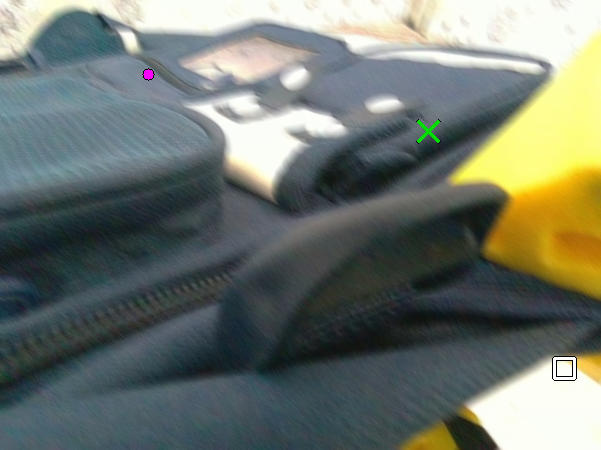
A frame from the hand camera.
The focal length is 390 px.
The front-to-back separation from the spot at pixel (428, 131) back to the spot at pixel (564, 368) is 86 mm.
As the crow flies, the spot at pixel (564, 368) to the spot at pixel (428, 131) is 181 mm.
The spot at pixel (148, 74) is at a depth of 249 mm.
